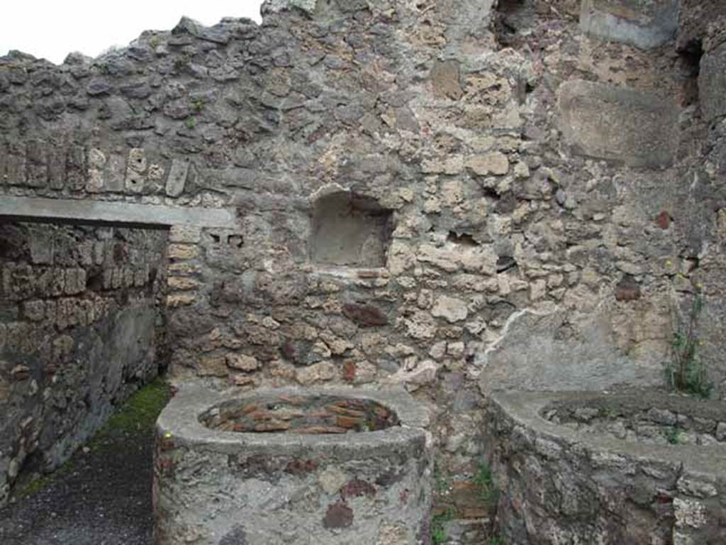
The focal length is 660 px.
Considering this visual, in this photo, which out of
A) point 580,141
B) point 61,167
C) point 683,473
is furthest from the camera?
point 580,141

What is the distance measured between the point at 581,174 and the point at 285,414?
211 centimetres

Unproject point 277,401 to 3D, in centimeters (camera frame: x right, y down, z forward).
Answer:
(-42, 64, 325)

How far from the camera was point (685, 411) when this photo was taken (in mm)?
3402

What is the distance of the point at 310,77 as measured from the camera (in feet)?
11.3

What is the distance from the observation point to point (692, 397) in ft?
11.9

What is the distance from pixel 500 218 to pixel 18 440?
2.86 metres

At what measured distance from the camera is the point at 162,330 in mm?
6750

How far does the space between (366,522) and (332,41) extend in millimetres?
2383

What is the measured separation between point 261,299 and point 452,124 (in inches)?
54.9

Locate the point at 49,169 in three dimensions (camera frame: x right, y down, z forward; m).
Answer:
(-1.51, -0.49, 3.17)

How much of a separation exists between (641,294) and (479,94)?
4.88ft

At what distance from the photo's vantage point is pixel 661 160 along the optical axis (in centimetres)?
388

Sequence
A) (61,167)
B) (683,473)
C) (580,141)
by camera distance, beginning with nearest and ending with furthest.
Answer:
(683,473)
(61,167)
(580,141)

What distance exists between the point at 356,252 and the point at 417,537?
1.59m

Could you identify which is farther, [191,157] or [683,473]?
[191,157]

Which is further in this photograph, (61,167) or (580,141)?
(580,141)

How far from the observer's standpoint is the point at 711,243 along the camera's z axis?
11.8 feet

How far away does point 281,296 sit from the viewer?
3.40 m

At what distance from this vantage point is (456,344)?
353 centimetres

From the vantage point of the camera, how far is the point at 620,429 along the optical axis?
356 centimetres

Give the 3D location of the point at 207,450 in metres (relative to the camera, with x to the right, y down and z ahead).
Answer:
(-0.59, 0.67, 2.49)
